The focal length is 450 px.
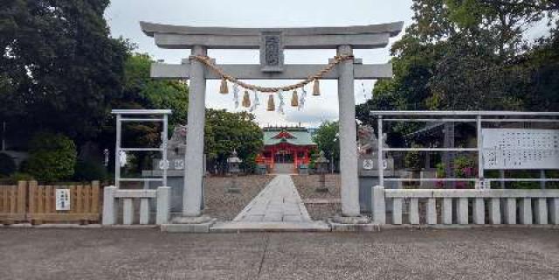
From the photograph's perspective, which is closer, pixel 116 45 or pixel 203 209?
pixel 203 209

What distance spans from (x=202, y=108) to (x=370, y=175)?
16.9 ft

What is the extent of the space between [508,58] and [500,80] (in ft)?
5.64

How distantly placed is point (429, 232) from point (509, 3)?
24.4 ft

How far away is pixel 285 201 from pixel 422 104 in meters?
10.8

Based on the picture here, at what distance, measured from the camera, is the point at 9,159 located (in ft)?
67.4

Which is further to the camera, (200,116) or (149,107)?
(149,107)

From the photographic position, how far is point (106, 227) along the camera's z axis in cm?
949

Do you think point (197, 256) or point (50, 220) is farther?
point (50, 220)

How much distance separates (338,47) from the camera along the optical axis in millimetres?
9680

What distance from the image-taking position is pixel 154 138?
26750 millimetres

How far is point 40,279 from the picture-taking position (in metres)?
5.53

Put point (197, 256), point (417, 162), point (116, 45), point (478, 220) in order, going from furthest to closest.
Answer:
point (417, 162) > point (116, 45) > point (478, 220) > point (197, 256)

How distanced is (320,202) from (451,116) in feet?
22.0

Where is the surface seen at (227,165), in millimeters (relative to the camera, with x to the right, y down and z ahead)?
(-5576, 2765, 48188)

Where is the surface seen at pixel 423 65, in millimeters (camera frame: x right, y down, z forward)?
(7208, -3747, 22531)

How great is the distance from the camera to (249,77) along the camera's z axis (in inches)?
381

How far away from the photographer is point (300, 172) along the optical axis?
5153 centimetres

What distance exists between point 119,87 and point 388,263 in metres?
18.7

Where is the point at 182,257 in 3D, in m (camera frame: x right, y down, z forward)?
(-1.44, 1.76, 6.72)

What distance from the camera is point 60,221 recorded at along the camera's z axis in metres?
9.71

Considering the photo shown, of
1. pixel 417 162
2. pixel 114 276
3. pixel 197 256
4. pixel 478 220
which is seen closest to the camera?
pixel 114 276

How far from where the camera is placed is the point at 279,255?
22.4 feet
